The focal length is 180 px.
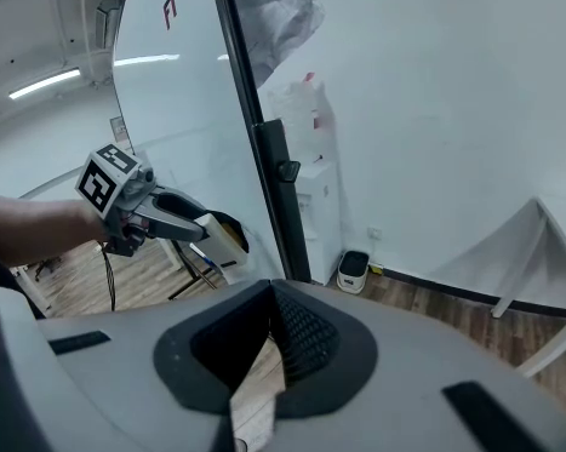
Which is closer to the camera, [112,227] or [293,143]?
[112,227]

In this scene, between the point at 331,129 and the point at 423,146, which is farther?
the point at 331,129

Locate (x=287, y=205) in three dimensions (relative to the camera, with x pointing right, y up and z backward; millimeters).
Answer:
(6, 25, -219)

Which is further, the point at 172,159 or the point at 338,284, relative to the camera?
the point at 338,284

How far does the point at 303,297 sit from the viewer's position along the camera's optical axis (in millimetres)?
91

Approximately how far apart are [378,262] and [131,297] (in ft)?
7.282

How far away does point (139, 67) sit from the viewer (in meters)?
0.305

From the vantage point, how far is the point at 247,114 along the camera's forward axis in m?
0.178

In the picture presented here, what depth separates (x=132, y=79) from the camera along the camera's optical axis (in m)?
0.385

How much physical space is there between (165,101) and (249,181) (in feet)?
0.976

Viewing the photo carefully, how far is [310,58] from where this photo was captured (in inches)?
30.42

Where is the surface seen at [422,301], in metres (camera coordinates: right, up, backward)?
(0.894, -0.513, -1.028)

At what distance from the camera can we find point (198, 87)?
20.9 cm

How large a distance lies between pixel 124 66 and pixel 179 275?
5.744 ft

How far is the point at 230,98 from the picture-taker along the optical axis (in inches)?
7.29

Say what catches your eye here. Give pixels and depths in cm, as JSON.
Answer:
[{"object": "smooth whiteboard", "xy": [163, 69], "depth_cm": 24.0}]

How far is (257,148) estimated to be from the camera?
182 mm

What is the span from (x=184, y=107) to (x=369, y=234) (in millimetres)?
1229
